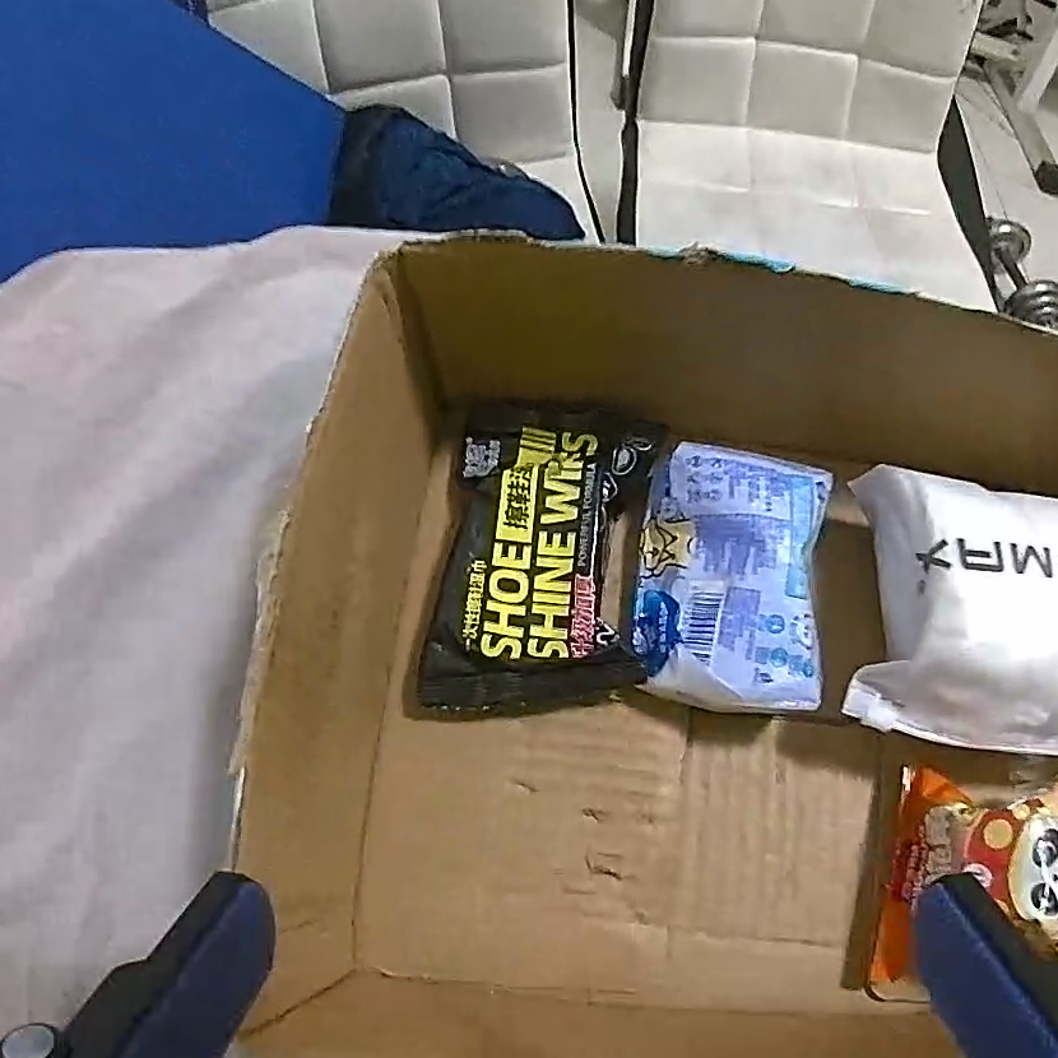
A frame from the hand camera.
<question>Does the white pouch lie within pixel columns 0 to width / 2? Answer in JSON.</question>
<answer>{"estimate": "no"}</answer>
<question>Suppose two grippers wait at opposite side edges of the image. Which one, right or left, has the longer reach to the open cardboard box at (315,574)? Answer in JSON.</question>
<answer>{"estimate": "right"}</answer>
<question>In the picture, if the white pouch slid a little to the right, would the sideways gap between the white pouch and the black shoe-shine wipes pack at (528,560) widen? Answer in JSON.</question>
<answer>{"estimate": "yes"}</answer>
<question>Imagine wiping the image blank with a sideways stroke beginning at the right border. Does the open cardboard box at (315,574) vanish ahead of the centre point? Answer in JSON.</question>
<answer>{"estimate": "no"}</answer>
<question>Should the camera pan right to bring the blue-white pack at (729,574) to the centre of the shot? Answer in JSON.</question>
<answer>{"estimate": "yes"}</answer>
